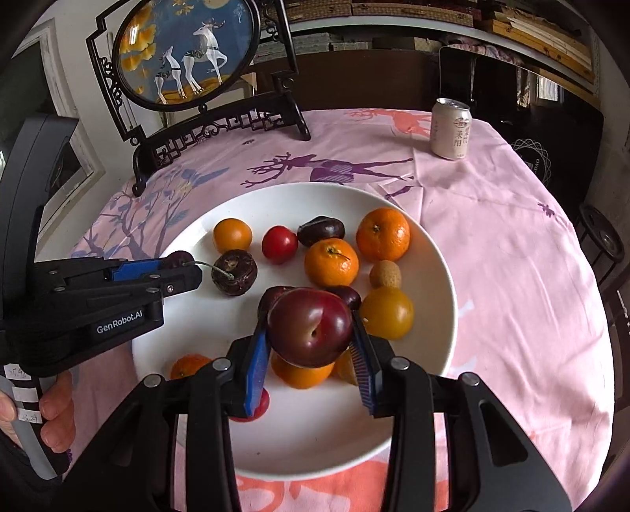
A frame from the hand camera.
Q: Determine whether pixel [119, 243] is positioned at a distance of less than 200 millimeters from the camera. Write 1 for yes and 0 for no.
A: 0
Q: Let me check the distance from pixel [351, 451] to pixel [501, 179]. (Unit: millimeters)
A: 374 millimeters
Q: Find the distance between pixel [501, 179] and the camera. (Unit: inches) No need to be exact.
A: 10 inches
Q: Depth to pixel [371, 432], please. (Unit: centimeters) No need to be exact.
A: 11 centimeters
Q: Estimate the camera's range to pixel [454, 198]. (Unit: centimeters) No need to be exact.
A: 24 centimeters
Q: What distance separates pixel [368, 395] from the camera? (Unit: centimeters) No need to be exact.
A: 7 centimeters
